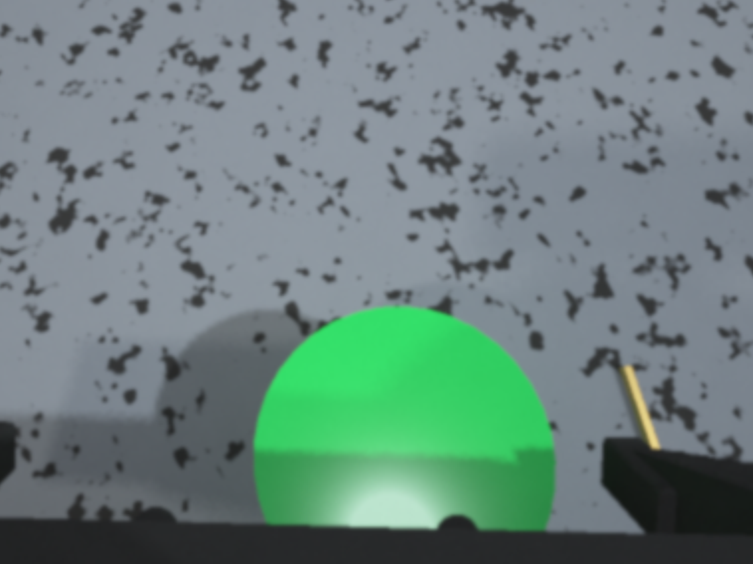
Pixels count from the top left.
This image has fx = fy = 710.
Q: Say whether the arm needs to shift left or right to align with the cylinder.
A: Right
Q: For this image, determine the depth of the cylinder. Answer in cm. A rough figure will do.
A: 12 centimeters
Q: Where do I need to move, side to side and up and down, to be pointing at pixel (644, 239)? Answer in cm. A rough figure will do.
A: Right by 8 centimeters, then up by 4 centimeters
Q: If we only count the gripper's forward direction, how far is pixel (644, 239) from the fingertips? Answer in cm. A rough figure will do.
A: 5 centimeters
